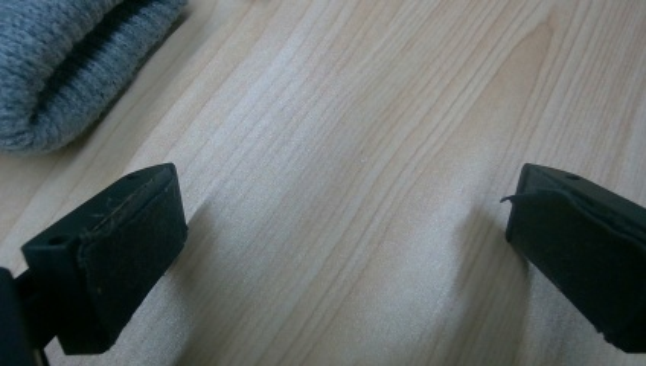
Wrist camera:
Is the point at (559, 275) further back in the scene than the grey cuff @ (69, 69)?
No.

